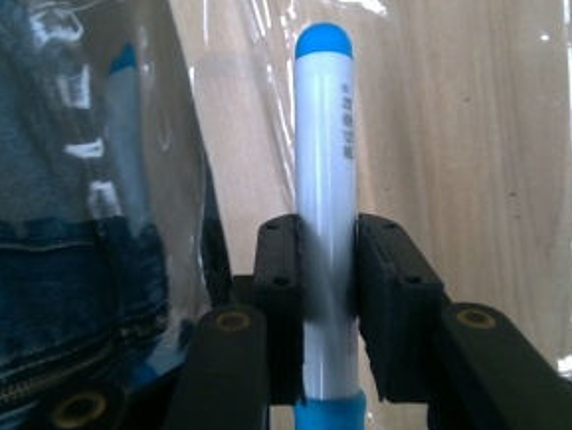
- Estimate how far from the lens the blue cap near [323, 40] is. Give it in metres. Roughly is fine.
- Somewhere near 0.10 metres.
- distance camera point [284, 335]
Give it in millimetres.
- Somewhere near 76 millimetres.
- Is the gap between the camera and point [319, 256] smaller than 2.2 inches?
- no
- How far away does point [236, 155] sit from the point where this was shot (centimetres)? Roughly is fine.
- Maybe 17 centimetres.
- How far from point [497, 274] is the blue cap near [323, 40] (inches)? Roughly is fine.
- Roughly 4 inches.
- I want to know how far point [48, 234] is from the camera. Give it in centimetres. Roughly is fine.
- The depth is 18 centimetres.
